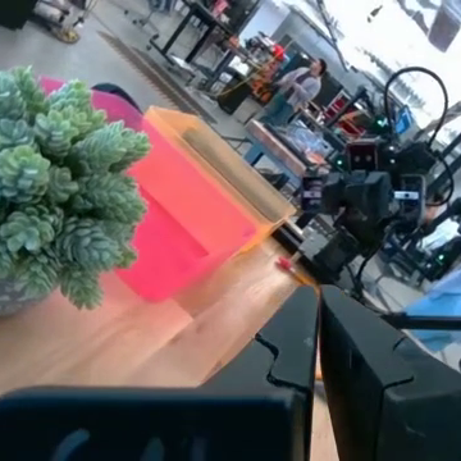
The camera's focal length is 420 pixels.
Q: In tool terms, how much left/right and up/down until the tool tip points at the plant at [5, 190]? A rough figure will do. Write numbers in words.
A: One hundred thirty-four millimetres to the left; twelve millimetres up
Q: How far away from the viewer does the plant at [5, 190] sit? A rough figure will do. Write numbers in words.
A: One hundred eighty-one millimetres
